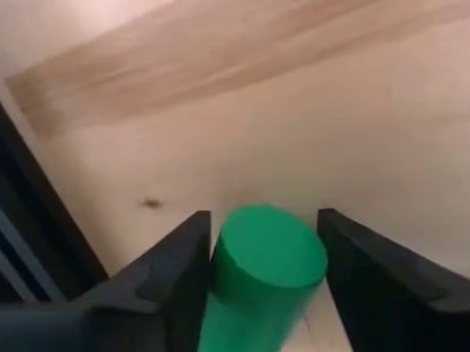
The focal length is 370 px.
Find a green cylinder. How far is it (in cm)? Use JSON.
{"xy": [270, 255], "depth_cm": 8.7}
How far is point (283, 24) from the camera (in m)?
0.074
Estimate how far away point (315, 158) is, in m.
0.085
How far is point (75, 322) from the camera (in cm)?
3.5
